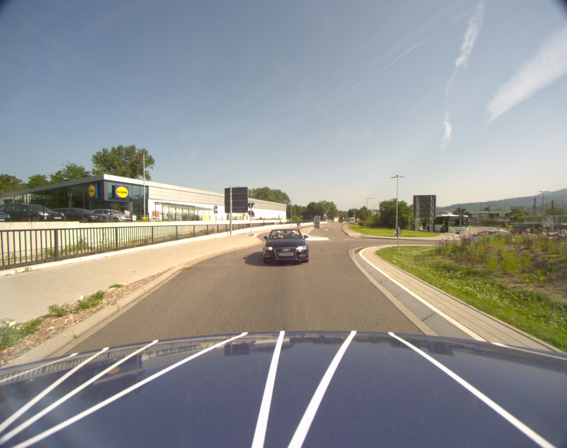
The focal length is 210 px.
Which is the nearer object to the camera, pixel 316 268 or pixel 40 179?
pixel 316 268

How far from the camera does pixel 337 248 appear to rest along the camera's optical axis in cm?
1572

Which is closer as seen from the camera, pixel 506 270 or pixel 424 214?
pixel 506 270

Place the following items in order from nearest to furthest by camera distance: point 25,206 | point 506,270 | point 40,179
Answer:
point 506,270 → point 25,206 → point 40,179

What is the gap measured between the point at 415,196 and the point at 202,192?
1638 inches

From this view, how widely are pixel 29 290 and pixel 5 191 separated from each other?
3282 inches

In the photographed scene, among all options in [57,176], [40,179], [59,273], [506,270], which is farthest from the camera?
[57,176]

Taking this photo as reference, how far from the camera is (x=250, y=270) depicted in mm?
7748

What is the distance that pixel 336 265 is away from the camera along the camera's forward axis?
8.54 m

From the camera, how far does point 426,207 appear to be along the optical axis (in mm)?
32522

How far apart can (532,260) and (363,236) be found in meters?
26.0

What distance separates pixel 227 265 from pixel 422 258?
8.80m

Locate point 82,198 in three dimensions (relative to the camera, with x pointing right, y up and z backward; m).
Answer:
(-31.08, 3.94, -32.50)

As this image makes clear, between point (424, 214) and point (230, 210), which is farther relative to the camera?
point (424, 214)

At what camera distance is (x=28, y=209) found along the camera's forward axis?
13422mm

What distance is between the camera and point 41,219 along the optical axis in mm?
14206

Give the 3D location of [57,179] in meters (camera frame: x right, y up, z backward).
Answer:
(-65.52, 12.87, -60.95)

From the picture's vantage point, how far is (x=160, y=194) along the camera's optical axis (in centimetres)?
3848

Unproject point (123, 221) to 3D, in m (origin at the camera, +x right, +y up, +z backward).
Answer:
(-15.98, 0.27, -20.99)

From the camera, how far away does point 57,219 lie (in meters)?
16.2

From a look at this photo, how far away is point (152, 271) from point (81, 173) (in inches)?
3262

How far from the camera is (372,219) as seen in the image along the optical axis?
2506 inches

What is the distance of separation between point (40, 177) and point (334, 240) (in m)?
82.0
